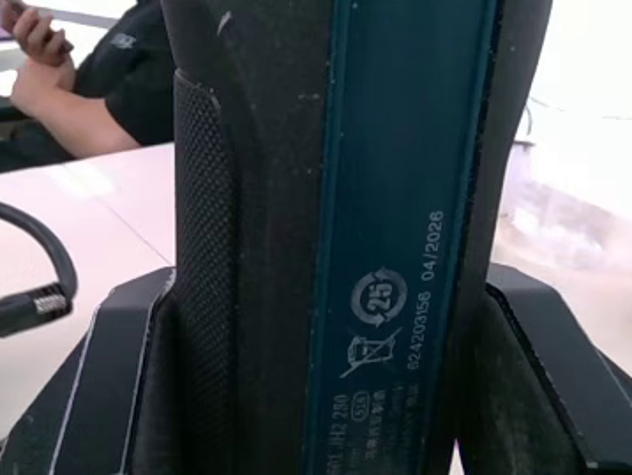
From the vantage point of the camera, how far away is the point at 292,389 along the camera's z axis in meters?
0.070

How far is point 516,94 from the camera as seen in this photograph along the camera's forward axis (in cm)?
6.7

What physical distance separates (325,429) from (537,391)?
2.1cm

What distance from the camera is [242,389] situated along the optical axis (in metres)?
0.070

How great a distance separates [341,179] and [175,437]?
0.114ft

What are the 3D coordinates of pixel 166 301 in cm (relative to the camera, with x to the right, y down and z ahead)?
(-1.7, 0.7, 7.8)

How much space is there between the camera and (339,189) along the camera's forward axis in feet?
0.209

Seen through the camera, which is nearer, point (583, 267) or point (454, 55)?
point (454, 55)

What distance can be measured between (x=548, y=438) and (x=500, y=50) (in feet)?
0.117

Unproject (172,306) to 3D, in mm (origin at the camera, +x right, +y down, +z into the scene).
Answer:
(-17, 8, 78)

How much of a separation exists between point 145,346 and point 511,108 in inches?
1.66

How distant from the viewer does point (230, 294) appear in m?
0.068

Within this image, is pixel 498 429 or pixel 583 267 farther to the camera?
pixel 583 267

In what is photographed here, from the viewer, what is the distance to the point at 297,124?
62 mm

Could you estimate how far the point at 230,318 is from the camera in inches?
2.71

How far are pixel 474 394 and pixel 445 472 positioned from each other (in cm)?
1.1

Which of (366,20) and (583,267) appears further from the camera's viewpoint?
(583,267)

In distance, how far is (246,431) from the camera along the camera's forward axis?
7.2cm

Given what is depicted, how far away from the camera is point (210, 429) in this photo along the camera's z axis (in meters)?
0.074

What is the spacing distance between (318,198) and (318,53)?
1.3 cm

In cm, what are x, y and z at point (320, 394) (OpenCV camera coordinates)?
(0.0, 1.6, 7.0)
